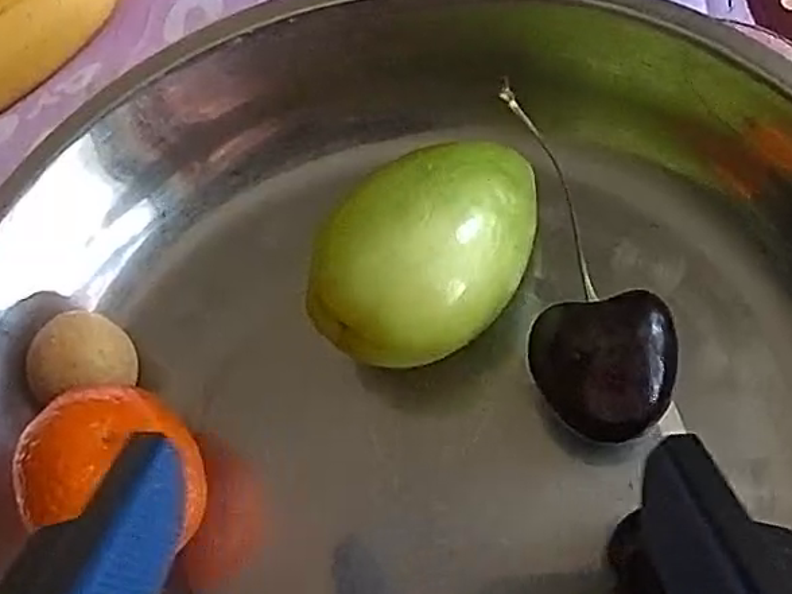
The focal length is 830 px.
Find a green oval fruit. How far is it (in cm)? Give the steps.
Location: (416, 261)
Endpoints: (313, 254), (530, 254)
Apparent size = 530 − 313 = 217 px
Physical size ≈ 4.2 cm
Depth = focal length × physical size ÷ apparent size = 830 × 4.2 ÷ 217 = 16.1 cm
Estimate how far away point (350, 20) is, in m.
0.192
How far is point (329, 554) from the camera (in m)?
0.164
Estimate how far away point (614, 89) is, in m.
0.184
